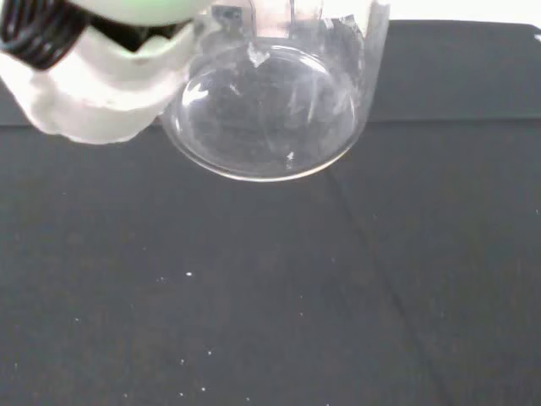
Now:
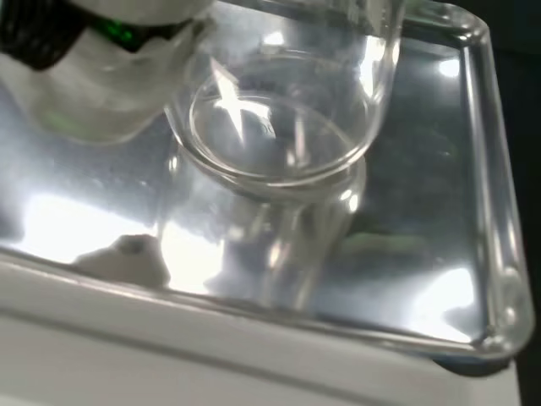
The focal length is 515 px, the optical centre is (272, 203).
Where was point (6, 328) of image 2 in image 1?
out of view
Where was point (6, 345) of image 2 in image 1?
out of view
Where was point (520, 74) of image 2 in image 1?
out of view
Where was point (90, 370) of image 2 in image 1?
out of view
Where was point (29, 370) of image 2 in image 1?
out of view
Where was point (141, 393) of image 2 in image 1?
out of view
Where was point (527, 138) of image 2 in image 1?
out of view
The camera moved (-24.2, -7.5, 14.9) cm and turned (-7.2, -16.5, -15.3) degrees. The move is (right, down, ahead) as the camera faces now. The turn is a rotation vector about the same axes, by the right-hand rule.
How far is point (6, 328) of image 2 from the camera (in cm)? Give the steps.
Same point in image 1: out of view, so can't triangulate
Depth by eye ≈ 17.6 cm
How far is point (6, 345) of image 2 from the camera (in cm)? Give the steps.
Same point in image 1: out of view, so can't triangulate
Depth by eye ≈ 17.2 cm
